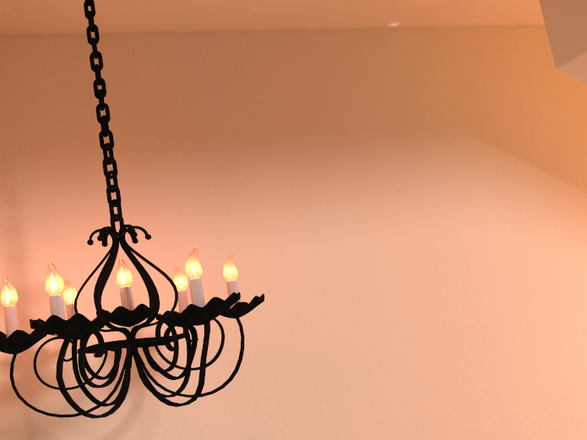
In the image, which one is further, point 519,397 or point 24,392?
point 519,397

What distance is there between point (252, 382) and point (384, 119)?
933 millimetres

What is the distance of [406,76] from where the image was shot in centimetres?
249

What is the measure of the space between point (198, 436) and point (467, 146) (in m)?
1.26

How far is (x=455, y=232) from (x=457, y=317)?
270 mm

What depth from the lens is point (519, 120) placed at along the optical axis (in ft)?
8.50

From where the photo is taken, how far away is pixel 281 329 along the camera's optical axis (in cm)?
218

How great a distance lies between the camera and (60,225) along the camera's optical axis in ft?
6.68

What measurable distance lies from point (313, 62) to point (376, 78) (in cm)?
22

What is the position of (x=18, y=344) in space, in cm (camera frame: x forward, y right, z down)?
(152, -57, 26)

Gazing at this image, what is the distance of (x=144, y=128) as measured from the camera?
2170 mm

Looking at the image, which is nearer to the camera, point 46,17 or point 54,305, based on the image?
point 54,305

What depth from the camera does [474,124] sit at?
253 centimetres

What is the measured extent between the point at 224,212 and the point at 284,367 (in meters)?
0.48

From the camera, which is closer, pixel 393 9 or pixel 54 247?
pixel 54 247

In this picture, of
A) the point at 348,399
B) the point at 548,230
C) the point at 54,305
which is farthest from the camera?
the point at 548,230

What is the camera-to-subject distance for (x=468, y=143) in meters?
2.51

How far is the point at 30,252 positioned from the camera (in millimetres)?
1995

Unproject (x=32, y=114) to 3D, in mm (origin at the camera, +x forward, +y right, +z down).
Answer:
(2073, -739, -299)

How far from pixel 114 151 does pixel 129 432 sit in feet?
2.58

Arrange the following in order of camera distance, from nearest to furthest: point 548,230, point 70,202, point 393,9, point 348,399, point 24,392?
point 24,392, point 70,202, point 348,399, point 393,9, point 548,230

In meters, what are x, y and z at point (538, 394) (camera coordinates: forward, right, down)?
(2.41, 0.77, 0.55)

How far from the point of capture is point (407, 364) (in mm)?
2289
